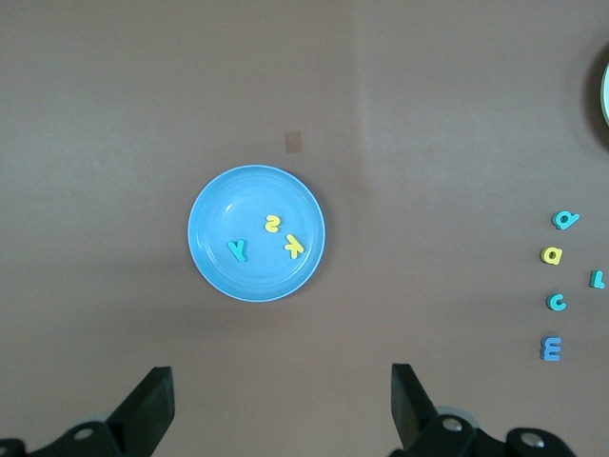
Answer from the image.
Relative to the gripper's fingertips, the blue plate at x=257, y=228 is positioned 0.065 meters left, 0.035 meters up and 0.388 meters forward.
